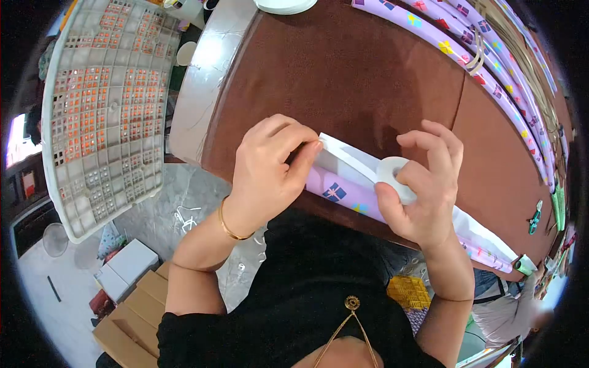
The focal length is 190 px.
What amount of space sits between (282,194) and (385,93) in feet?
0.56

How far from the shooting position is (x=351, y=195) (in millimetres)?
208

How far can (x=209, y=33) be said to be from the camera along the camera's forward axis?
18.7 centimetres

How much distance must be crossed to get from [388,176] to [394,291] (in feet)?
3.99

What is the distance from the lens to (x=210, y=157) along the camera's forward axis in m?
0.24

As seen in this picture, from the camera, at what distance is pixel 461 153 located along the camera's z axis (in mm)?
127

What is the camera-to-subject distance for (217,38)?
18.9 centimetres

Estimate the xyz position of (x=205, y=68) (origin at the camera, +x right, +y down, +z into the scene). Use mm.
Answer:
(-124, -159, 204)

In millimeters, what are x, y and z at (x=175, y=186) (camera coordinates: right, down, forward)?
(-872, 21, 1182)

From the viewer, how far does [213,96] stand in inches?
8.46

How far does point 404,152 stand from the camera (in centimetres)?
20.5

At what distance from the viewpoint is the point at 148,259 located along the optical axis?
1.41m

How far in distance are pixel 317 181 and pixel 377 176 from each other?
2.61 inches

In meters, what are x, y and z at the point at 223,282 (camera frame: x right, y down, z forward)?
(-0.585, 0.823, 1.329)

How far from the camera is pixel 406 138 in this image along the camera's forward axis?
0.16m

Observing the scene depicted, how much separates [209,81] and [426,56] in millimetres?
299
